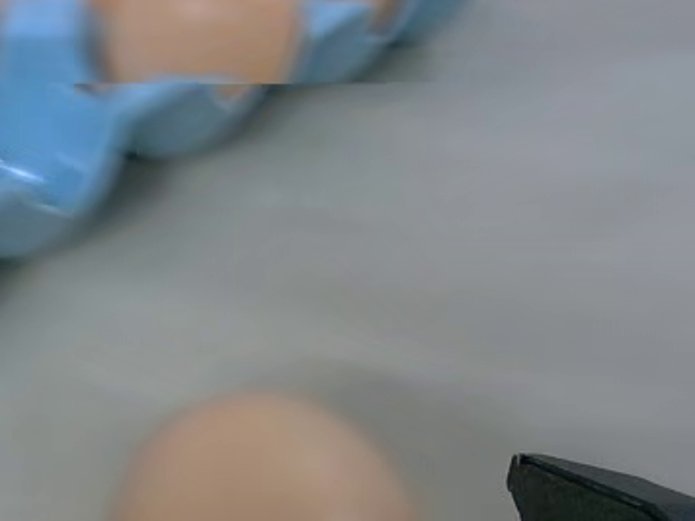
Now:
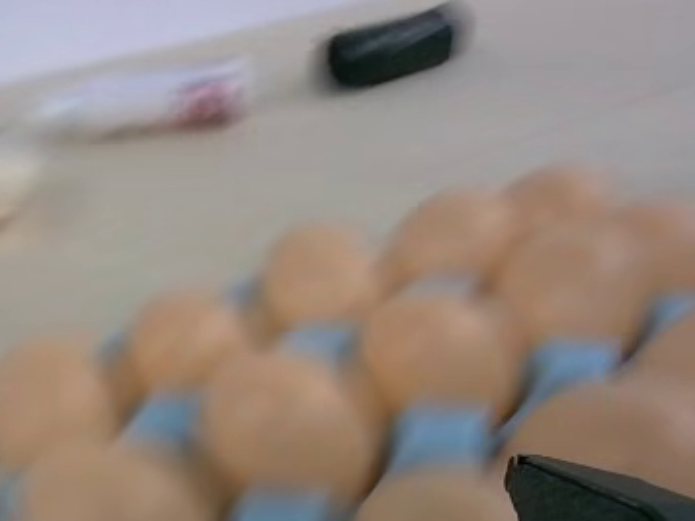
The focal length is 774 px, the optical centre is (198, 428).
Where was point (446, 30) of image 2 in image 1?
out of view
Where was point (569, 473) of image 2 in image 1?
on the gripper
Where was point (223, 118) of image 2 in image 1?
out of view
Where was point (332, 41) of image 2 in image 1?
out of view
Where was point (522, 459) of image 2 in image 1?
on the gripper
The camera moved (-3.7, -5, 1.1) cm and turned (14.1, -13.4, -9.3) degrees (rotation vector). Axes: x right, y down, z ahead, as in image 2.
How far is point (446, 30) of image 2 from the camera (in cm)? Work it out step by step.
In image 1: out of view, so can't triangulate
Estimated depth ≈ 52.8 cm
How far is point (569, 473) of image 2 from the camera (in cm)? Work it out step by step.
In image 1: it moves with the camera, so can't triangulate
Estimated depth ≈ 9.0 cm
